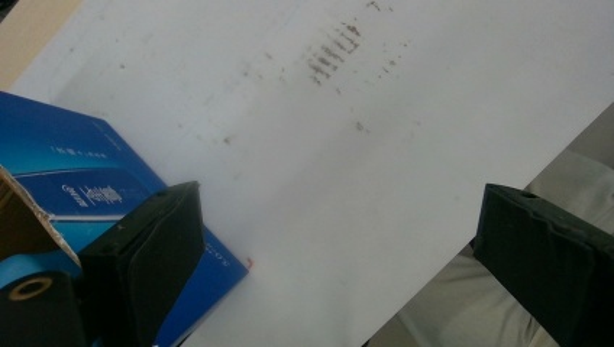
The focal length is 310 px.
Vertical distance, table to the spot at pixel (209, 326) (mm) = 0
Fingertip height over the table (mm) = 219
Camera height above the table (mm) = 332
